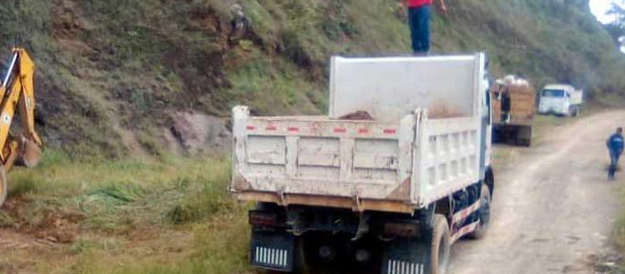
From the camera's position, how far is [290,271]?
9.83 meters

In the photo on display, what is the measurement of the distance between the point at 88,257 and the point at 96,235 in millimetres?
1660

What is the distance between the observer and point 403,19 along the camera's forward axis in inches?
1419

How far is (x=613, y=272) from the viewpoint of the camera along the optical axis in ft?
34.4

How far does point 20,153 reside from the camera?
13.8 m

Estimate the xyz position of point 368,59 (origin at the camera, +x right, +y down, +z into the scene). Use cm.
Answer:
(73, -102, 1188)

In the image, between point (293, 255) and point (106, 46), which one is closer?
point (293, 255)

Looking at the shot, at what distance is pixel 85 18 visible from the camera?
801 inches

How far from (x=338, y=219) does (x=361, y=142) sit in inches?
37.4

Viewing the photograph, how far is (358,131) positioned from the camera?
8.85 metres

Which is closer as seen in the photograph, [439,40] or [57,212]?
[57,212]

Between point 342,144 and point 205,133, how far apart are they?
11.6m

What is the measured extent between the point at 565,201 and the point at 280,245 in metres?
8.05

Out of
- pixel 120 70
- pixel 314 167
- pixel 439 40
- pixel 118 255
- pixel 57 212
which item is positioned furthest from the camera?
pixel 439 40

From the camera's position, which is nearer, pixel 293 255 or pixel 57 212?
pixel 293 255

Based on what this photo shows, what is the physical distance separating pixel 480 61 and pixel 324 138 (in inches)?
133

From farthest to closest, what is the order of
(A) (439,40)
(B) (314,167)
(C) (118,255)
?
(A) (439,40)
(C) (118,255)
(B) (314,167)

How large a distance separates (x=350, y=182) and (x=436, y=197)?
3.54 feet

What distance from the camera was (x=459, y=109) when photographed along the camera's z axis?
38.2 feet

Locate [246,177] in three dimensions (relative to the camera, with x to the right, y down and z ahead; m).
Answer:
(-0.69, 0.42, 9.23)

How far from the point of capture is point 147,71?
66.9 feet

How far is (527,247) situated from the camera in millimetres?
12361

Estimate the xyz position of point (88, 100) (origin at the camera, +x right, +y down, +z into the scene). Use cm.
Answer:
(-463, -75, 1819)
